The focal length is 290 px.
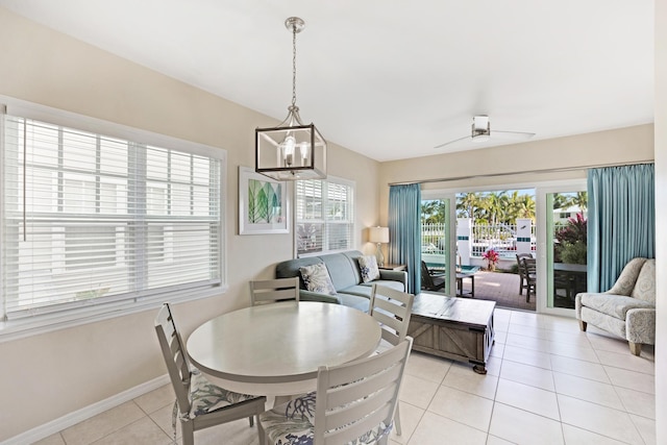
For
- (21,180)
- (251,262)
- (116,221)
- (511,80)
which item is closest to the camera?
(21,180)

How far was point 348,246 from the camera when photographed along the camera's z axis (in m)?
5.02

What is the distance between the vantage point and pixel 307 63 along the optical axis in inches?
93.3

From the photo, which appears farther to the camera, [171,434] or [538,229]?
[538,229]

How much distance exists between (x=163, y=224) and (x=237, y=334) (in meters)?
1.42

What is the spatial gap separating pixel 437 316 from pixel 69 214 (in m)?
3.27

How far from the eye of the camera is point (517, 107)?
10.6 feet

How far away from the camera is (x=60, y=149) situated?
200 cm

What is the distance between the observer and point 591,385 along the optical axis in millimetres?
2514

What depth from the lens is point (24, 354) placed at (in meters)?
1.84

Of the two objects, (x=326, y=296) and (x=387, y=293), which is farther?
(x=326, y=296)

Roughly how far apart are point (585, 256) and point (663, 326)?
4.12 m

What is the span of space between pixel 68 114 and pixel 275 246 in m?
2.19

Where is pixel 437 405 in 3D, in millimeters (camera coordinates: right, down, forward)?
(802, 1419, 2238)

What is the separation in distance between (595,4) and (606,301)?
128 inches

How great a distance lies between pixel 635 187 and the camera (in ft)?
12.1

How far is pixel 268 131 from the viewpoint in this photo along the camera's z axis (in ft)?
5.83

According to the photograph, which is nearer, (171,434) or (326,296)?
(171,434)

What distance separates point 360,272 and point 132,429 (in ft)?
10.6

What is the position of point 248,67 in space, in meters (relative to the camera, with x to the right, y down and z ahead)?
(-0.72, -1.31, 2.44)

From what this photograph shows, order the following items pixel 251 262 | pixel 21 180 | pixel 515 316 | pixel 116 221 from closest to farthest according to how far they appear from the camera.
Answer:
1. pixel 21 180
2. pixel 116 221
3. pixel 251 262
4. pixel 515 316

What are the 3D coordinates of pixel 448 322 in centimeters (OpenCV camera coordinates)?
(116, 100, 290)

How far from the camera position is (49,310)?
6.38 feet
